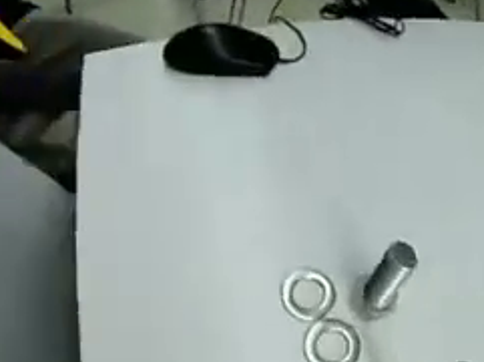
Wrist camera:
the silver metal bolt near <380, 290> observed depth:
23.1 centimetres
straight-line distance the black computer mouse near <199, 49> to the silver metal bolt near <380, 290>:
27.4 centimetres
